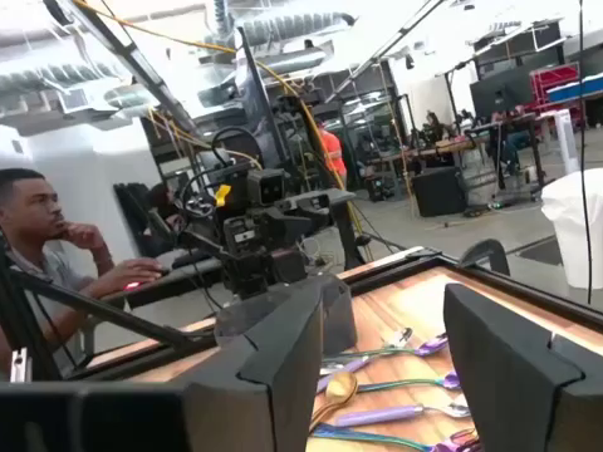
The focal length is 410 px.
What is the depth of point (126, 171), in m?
5.388
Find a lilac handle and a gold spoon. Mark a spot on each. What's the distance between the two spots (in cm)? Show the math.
Lilac handle: pixel (374, 416), depth ≈ 42.1 cm
Gold spoon: pixel (342, 389), depth ≈ 48.2 cm
Gap in the image plane ≈ 3.5 cm
Depth gap = 48.2 - 42.1 = 6.1 cm
Total distance = √(gap in the image plane² + depth gap²) = √(3.5² + 6.1²) = 7.0 cm
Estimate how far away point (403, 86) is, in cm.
597.9
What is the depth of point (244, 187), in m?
0.634
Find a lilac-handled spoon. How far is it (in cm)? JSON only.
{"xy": [456, 409], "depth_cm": 40.4}
